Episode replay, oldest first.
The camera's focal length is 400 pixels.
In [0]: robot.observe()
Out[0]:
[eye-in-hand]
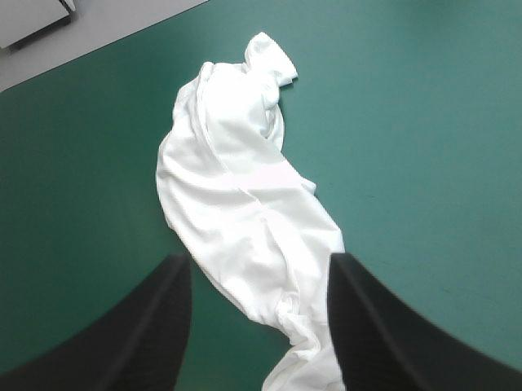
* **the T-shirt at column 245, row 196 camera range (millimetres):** 474
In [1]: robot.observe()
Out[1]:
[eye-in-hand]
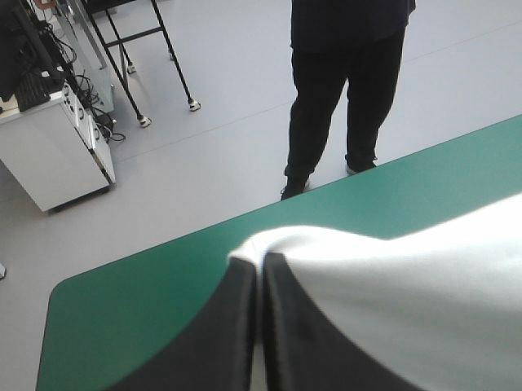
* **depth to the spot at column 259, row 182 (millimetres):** 2210
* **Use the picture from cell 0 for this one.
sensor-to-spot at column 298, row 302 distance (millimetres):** 407
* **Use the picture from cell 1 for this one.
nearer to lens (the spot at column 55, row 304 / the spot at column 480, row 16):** spot at column 55, row 304
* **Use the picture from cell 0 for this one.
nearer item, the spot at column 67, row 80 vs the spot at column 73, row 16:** spot at column 67, row 80
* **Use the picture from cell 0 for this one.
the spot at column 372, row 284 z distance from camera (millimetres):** 96
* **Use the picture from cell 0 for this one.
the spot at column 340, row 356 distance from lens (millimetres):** 105
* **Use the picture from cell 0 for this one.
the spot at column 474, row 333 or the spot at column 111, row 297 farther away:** spot at column 111, row 297
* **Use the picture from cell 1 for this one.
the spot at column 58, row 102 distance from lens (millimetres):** 2062
